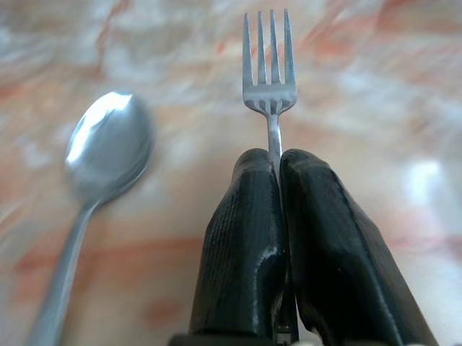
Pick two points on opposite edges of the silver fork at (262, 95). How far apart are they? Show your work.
Real size ≈ 2.3 cm
Edge pixels: (242, 95), (296, 95)
Size in pixels = 296 - 242 = 54 px
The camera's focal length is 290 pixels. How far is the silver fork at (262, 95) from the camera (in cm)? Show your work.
Distance = focal length × real size / size in pixels = 290 × 2.3 / 54 = 12.4 cm
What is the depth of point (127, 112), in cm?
17.3
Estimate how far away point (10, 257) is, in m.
0.117
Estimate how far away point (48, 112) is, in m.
0.175
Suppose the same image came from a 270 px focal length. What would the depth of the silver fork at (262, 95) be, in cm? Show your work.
Distance = focal length × real size / size in pixels = 270 × 2.3 / 54 = 11.5 cm
